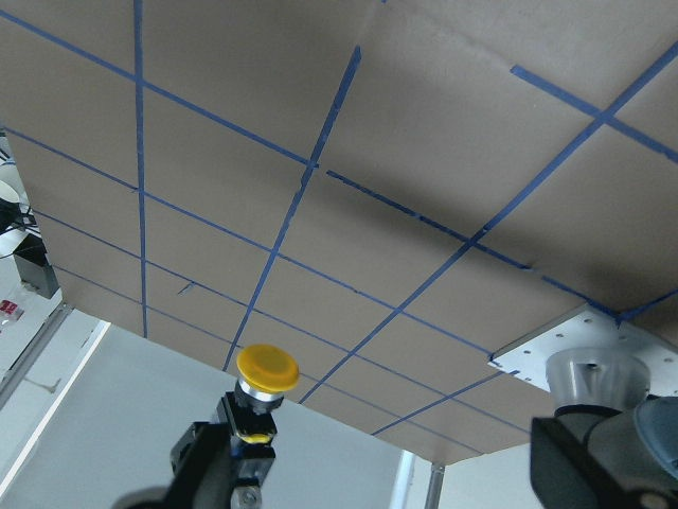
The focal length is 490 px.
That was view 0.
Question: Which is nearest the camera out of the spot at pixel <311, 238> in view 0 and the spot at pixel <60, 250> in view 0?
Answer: The spot at pixel <311, 238> in view 0

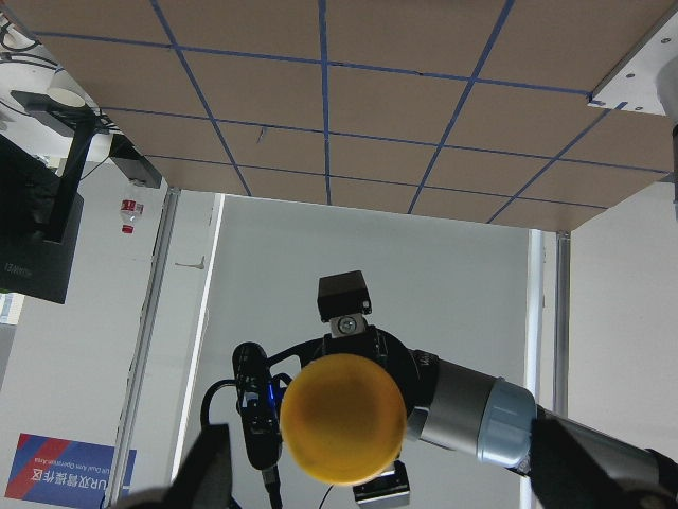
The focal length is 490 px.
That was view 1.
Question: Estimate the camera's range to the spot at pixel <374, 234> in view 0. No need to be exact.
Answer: 0.73 metres

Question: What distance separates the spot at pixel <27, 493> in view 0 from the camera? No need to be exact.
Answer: 2.04 metres

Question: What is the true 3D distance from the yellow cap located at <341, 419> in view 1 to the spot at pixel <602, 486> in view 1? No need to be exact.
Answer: 0.14 metres

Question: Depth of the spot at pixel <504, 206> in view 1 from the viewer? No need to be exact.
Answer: 1.33 metres

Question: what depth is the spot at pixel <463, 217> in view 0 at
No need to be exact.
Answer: 0.64 metres

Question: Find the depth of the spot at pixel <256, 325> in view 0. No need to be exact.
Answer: 1.10 metres

